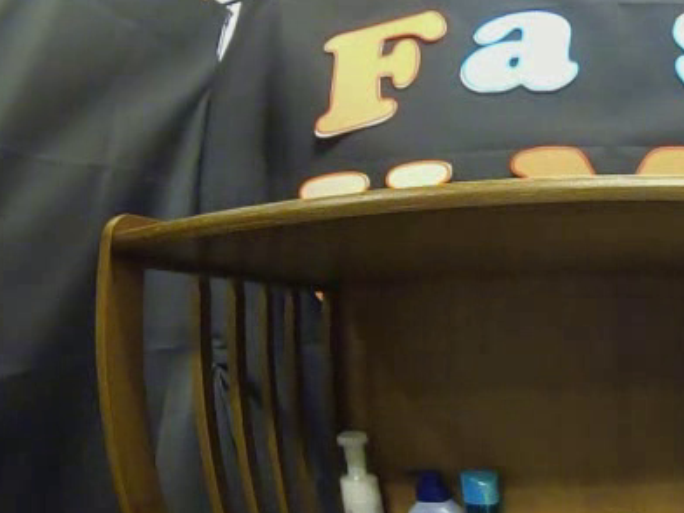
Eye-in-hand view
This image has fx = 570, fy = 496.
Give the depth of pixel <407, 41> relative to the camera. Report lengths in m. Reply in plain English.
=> Pixel <407, 41> lies at roughly 1.405 m from the camera.
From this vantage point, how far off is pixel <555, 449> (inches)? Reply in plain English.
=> The camera is separated from pixel <555, 449> by 23.4 in.
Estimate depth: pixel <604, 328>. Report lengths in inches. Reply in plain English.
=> From the lens, pixel <604, 328> is about 23.7 in away.
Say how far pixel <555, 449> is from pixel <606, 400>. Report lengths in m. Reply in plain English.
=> The distance of pixel <555, 449> from pixel <606, 400> is about 0.091 m.
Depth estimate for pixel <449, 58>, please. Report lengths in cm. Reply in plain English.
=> Looking through the camera, pixel <449, 58> is about 134.8 cm away.
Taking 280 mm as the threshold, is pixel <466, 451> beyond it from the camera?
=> yes
